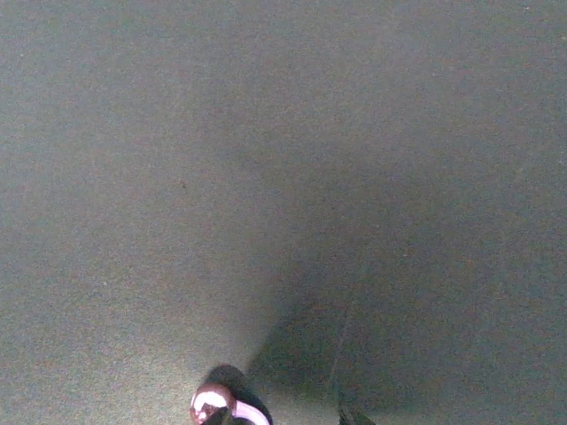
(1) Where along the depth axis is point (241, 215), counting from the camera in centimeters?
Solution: 12.2 cm
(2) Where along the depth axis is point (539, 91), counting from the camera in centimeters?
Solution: 11.4 cm
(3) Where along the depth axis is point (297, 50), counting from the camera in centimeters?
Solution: 12.5 cm
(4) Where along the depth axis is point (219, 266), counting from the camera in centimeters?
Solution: 12.2 cm
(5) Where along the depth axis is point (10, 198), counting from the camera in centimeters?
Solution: 13.4 cm
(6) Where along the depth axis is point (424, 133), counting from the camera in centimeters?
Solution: 11.7 cm
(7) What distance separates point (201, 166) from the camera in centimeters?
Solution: 12.6 cm
